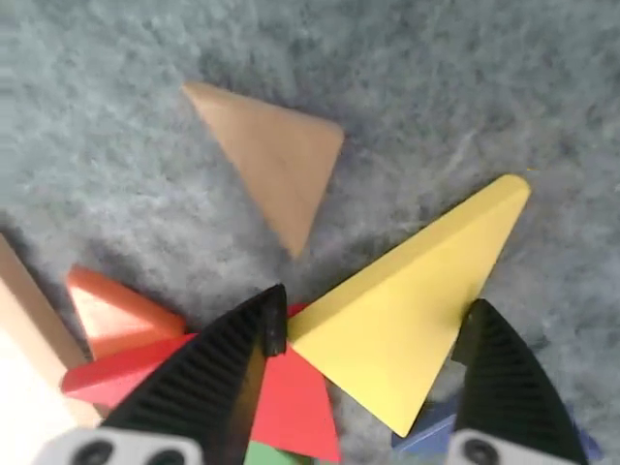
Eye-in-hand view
I'm checking: the surface at (467, 205) further than 220 millimetres from the camera? (Y/N) N
How much distance separates the camera from the tan triangle at (271, 155)? Tell me briefly. The tan triangle at (271, 155) sits 96 millimetres from the camera.
Of the surface at (216, 263) and the surface at (82, 67), which is a longer way from the camera? Answer in a sentence. In this photo, of the surface at (216, 263) and the surface at (82, 67), the more distant one is the surface at (216, 263).
Is the surface at (521, 381) nearer to the point the photo was taken from than the surface at (120, 248)? (Y/N) Y
What's the distance to the yellow triangle at (418, 290) from the camera position? Answer in a sentence. The distance from the camera to the yellow triangle at (418, 290) comes out to 107 millimetres.
what depth is the surface at (93, 375) at
Answer in a sentence. Seen from the camera, the surface at (93, 375) lies at a depth of 120 millimetres.
